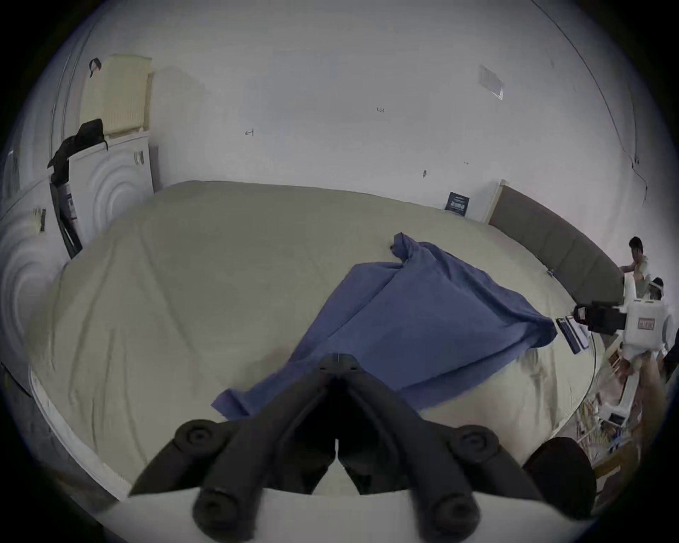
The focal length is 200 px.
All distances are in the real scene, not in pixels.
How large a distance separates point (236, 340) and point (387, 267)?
0.320m

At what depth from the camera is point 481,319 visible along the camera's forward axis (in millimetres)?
331

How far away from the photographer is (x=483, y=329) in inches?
12.14

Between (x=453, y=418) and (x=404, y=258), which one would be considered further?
(x=404, y=258)

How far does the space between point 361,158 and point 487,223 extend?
0.982 m

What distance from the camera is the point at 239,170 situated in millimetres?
901

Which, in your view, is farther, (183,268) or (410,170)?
(410,170)

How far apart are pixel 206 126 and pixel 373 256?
3.592 feet

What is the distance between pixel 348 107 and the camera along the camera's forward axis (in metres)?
0.768

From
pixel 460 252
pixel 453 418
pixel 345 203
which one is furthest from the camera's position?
pixel 345 203

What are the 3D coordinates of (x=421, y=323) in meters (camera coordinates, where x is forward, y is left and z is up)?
(0.305, -0.133, -0.083)

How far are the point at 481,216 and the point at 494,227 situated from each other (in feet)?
0.664

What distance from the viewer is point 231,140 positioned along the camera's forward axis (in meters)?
0.794

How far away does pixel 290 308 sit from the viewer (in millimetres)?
308

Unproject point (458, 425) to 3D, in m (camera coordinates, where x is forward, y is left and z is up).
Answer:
(0.185, -0.158, -0.205)

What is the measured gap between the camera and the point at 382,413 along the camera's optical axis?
0.060m

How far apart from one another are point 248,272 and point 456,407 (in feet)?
1.351

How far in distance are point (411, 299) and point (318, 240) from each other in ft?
0.896

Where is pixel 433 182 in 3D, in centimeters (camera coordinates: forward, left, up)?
(104.4, -56.2, 53.9)

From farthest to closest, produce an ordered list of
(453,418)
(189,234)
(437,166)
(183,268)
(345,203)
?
1. (437,166)
2. (345,203)
3. (189,234)
4. (183,268)
5. (453,418)

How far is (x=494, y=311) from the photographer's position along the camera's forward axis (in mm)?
360

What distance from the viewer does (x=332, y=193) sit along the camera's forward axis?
2.945 ft

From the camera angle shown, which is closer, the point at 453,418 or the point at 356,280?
the point at 453,418
